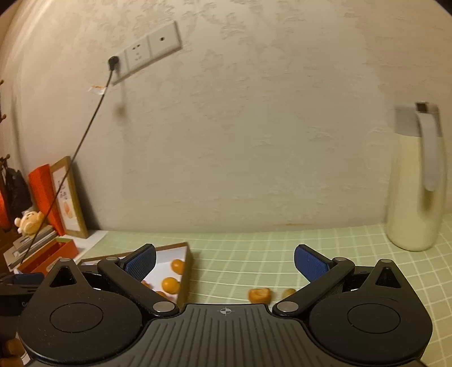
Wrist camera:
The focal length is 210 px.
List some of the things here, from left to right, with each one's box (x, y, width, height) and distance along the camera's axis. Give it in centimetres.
- wooden picture frame: [50, 156, 38, 82]; 74.4 cm
- orange fruit: [161, 277, 18, 17]; 35.9 cm
- orange fruit: [171, 259, 13, 16]; 41.8 cm
- orange fruit: [248, 288, 23, 16]; 29.6 cm
- orange fruit: [281, 288, 15, 11]; 28.6 cm

